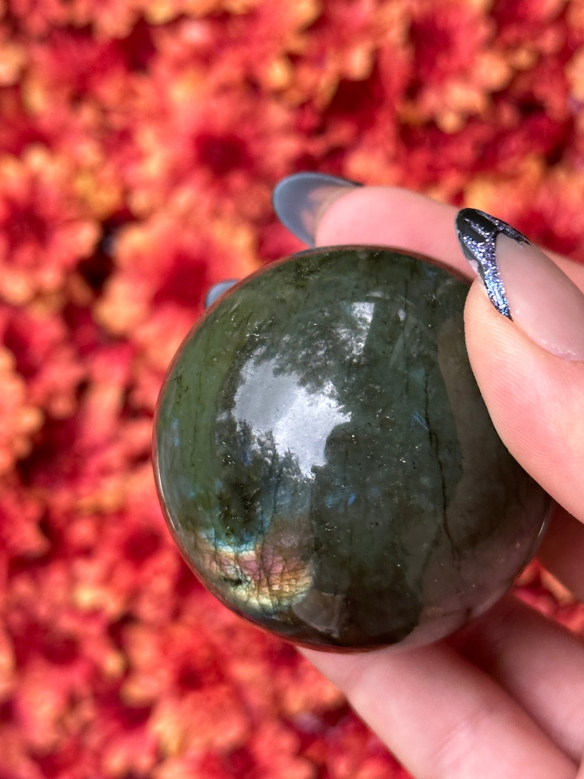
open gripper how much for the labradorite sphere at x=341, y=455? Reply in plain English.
The labradorite sphere at x=341, y=455 measures 5.0 cm across.
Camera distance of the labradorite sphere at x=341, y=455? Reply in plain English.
The camera sees the labradorite sphere at x=341, y=455 at a depth of 13.5 cm.
